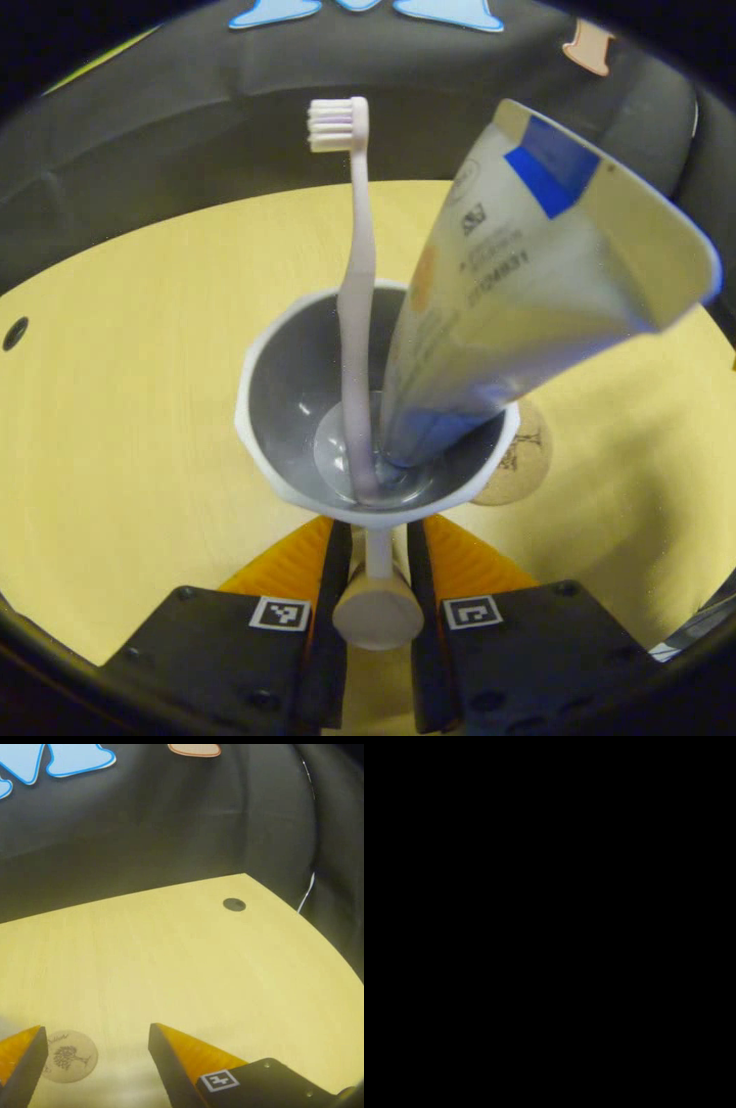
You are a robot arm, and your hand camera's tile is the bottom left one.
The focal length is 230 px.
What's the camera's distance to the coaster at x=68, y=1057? Close to 21.1 cm.
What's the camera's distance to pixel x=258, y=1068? Close to 8.4 cm.
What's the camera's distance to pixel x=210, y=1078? Close to 7.7 cm.
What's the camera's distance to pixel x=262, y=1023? Close to 28.0 cm.
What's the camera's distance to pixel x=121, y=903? Close to 53.5 cm.
